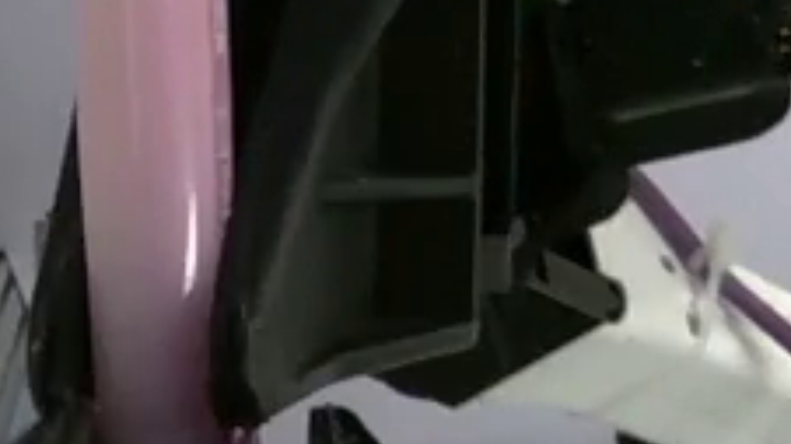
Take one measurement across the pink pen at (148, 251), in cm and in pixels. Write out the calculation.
True size ≈ 1.3 cm
Endpoints: (88, 255), (217, 247)
Size in the image = √((217 - 88)² + (255 - 247)²) = 129 px
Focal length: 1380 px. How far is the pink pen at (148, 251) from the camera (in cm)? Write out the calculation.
Distance from the camera = focal length · true size / size in the image = 1380 · 1.3 / 129 = 13.9 cm
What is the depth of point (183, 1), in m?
0.14
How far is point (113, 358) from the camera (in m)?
0.14
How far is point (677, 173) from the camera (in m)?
0.83
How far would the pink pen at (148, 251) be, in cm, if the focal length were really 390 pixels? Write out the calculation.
Distance from the camera = focal length · true size / size in the image = 390 · 1.3 / 129 = 3.9 cm
